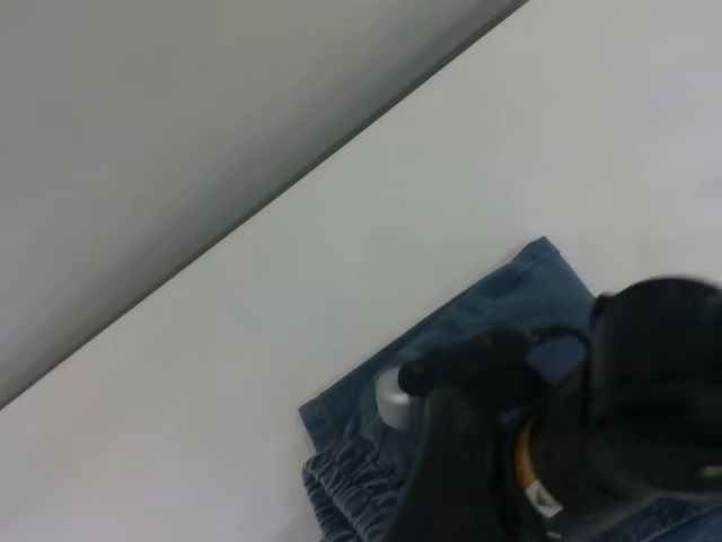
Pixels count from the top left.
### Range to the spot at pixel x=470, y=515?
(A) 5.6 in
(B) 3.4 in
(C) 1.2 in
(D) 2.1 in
B

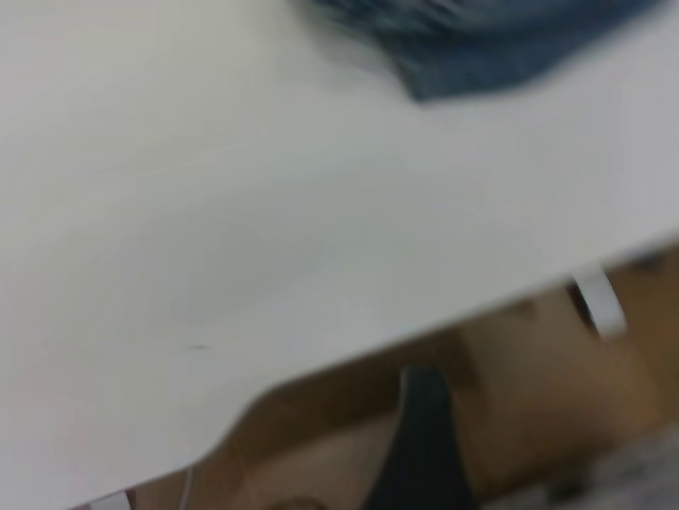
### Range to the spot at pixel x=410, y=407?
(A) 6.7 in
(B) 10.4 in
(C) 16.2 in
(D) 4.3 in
D

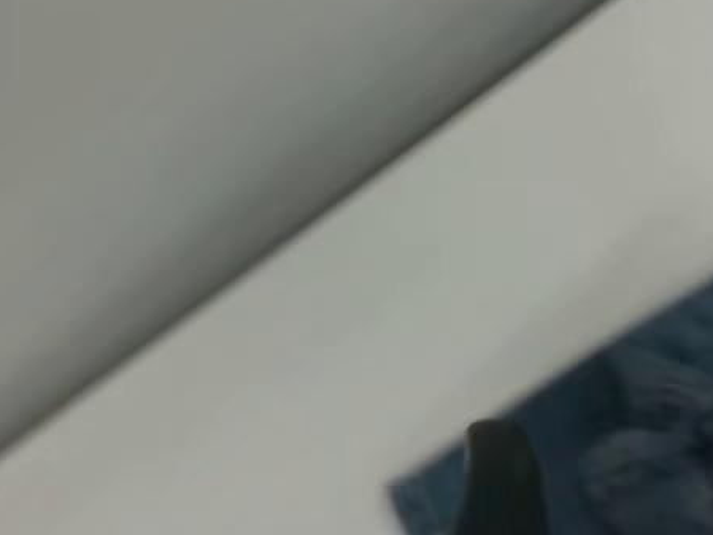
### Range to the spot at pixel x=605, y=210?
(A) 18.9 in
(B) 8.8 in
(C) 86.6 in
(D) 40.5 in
A

